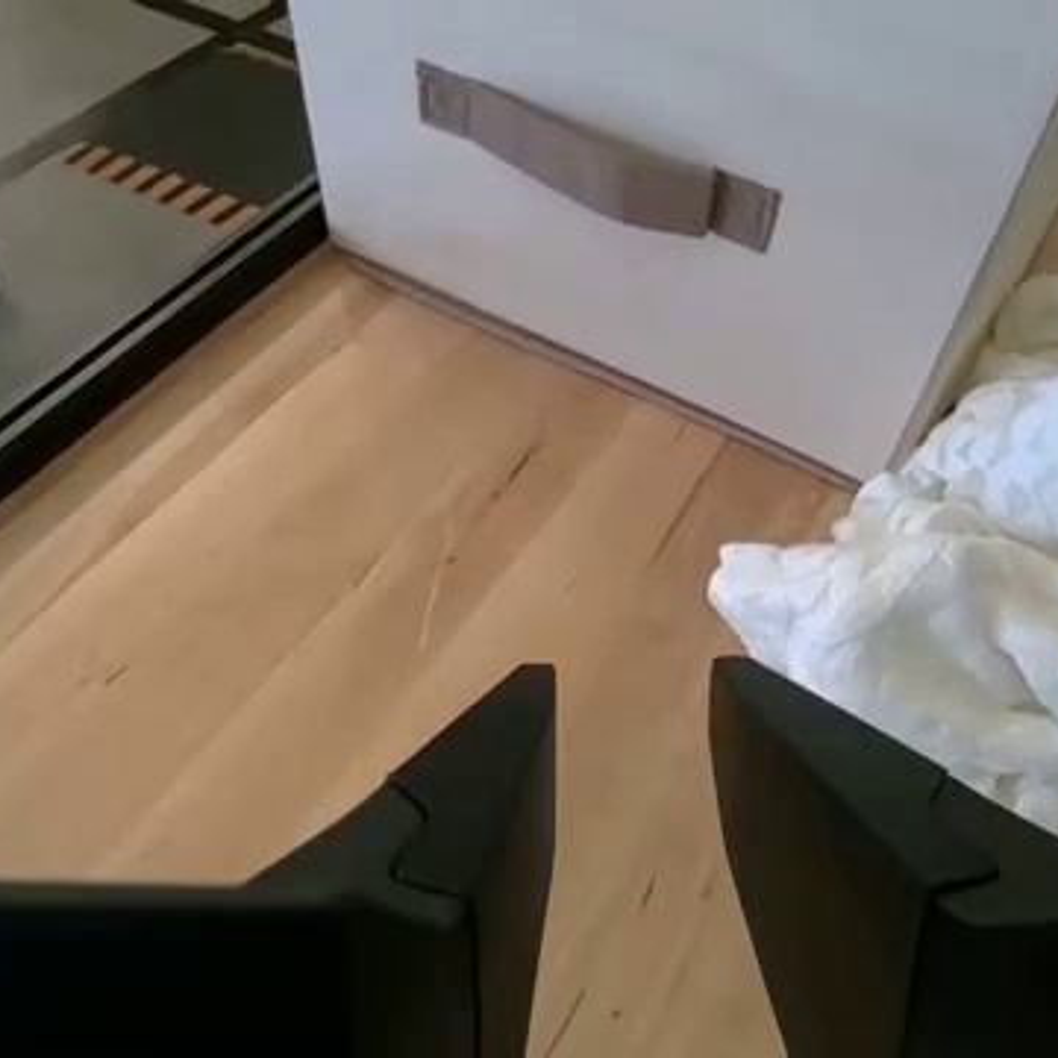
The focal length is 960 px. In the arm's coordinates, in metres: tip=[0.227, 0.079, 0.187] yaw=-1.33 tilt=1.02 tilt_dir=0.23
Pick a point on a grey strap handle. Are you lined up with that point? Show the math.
Grey strap handle: pixel (601, 154)
Where the gripper would land if lowered vertically: (567, 1054)
Gap right in the picture: about 0.013 m
Gap up in the picture: about 0.250 m
Picture right, in the arm's axes = (cos(yaw), sin(yaw)) = (cos(-1.33), sin(-1.33)) = (0.238, -0.971)
Picture up, in the arm's axes = (-sin(yaw), cos(yaw)) = (0.971, 0.238)
Move = gap right * picture right + gap up * picture up = 0.013 * (0.238, -0.971) + 0.250 * (0.971, 0.238) = (0.246, 0.047) m
Target = tip + move = (0.227, 0.079) + (0.246, 0.047) = (0.473, 0.126) m
Length of the move = sqrt(0.246^2 + 0.047^2) = 0.250 m
Lined up (within 0.02 m)? 0.250 >= 0.02, so no
